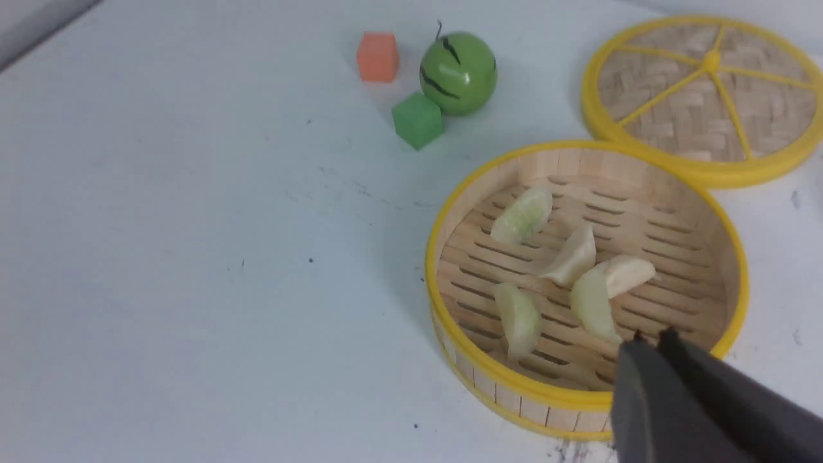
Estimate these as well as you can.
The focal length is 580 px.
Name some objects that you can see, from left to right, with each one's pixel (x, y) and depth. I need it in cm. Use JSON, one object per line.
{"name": "orange block", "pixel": [377, 54], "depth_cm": 61.9}
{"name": "green block", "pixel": [417, 119], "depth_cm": 55.8}
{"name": "green toy watermelon", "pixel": [458, 72], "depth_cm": 54.2}
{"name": "white dumpling", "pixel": [521, 321], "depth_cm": 40.4}
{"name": "white dumpling", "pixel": [530, 211], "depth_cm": 46.2}
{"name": "white dumpling", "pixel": [577, 256], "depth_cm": 42.8}
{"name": "white dumpling", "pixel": [589, 298], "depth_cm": 40.4}
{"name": "white dumpling", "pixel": [622, 273], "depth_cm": 41.4}
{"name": "yellow bamboo steamer basket", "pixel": [634, 202], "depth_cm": 47.6}
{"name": "woven bamboo steamer lid", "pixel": [723, 103], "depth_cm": 52.2}

